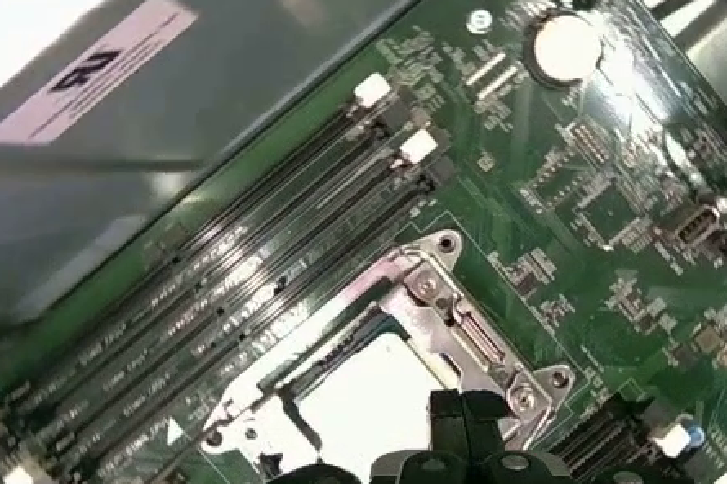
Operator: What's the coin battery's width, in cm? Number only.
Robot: 2.3
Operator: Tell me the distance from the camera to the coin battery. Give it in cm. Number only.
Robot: 19.6
